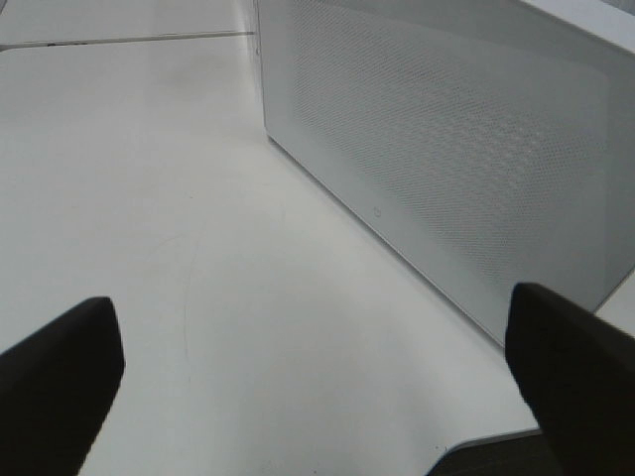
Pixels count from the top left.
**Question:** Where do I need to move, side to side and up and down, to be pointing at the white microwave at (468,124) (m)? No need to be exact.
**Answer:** Right by 0.09 m, then up by 0.02 m.

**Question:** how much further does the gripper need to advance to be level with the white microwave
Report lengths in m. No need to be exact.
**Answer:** 0.18 m.

